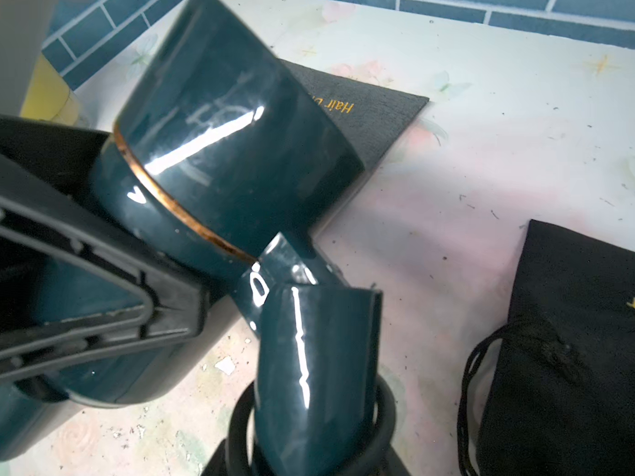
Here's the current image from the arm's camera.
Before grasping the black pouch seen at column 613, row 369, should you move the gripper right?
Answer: yes
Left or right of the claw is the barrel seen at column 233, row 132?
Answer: left
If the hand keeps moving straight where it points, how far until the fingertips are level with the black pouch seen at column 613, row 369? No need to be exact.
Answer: 0.05 meters
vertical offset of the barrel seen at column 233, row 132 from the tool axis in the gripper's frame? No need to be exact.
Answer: up: 0.08 meters
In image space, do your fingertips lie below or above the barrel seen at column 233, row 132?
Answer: below
